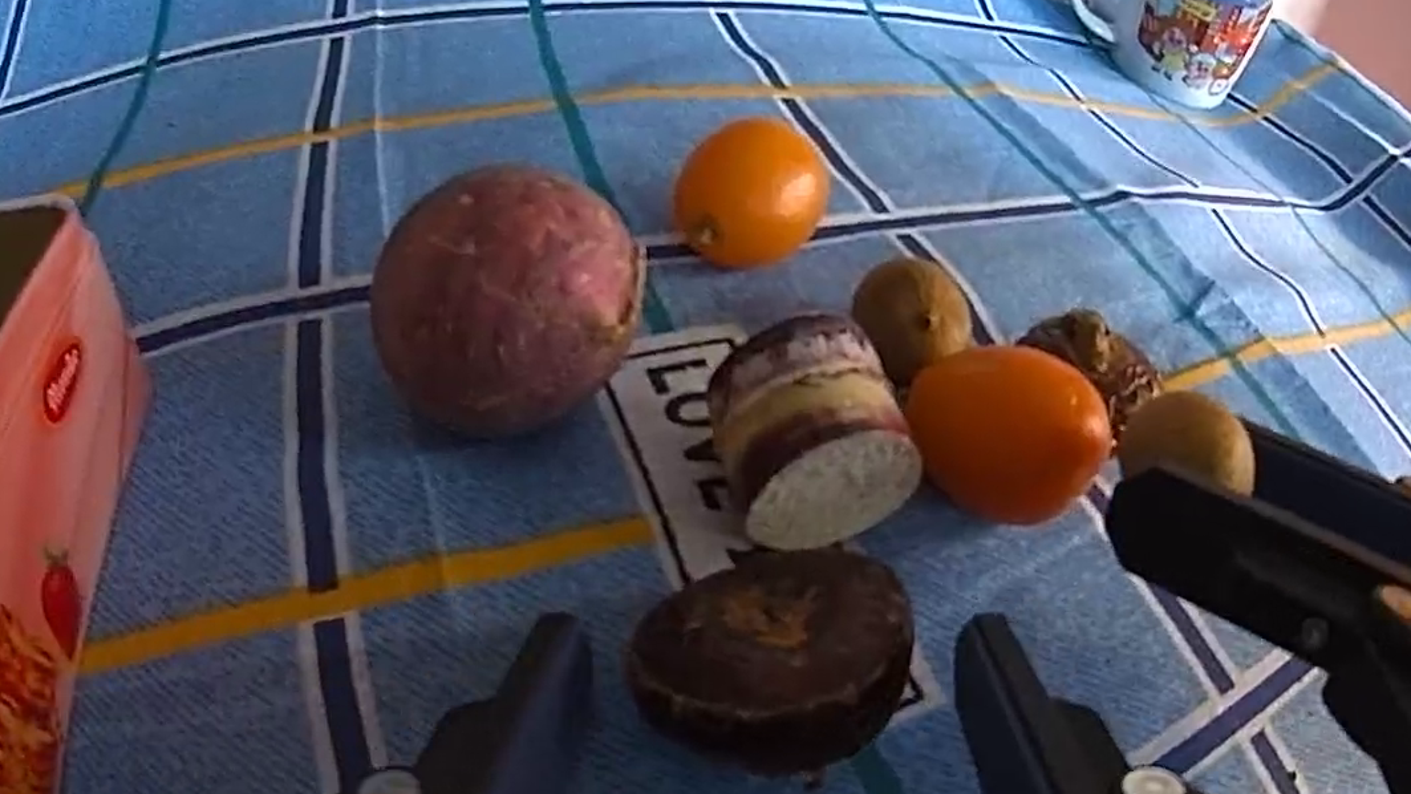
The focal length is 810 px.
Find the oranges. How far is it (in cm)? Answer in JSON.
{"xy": [753, 190], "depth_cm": 18.3}
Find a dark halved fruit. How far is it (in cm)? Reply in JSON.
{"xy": [769, 677], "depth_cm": 10.1}
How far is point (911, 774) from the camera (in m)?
0.121
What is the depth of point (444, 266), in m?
0.121
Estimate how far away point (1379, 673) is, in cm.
7.5
